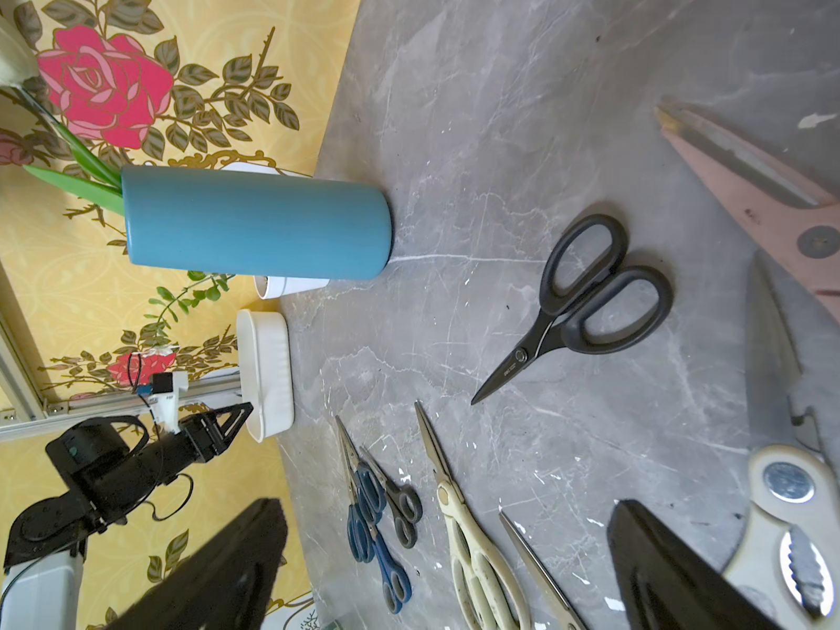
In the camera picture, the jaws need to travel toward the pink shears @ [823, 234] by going up.
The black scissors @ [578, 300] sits one hundred sixty-two millimetres from the gripper's fingertips.
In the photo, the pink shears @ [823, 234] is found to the right of the gripper.
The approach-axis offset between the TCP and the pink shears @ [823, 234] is seventy-eight millimetres.
